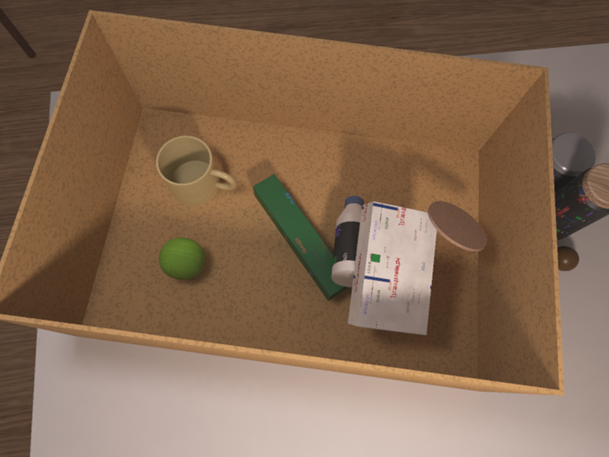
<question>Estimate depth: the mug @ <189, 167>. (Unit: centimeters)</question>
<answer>76.4</answer>
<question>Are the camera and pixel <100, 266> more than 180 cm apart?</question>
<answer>no</answer>
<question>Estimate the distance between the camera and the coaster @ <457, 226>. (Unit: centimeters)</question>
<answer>61.7</answer>
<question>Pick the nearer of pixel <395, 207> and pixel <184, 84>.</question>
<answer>pixel <395, 207></answer>
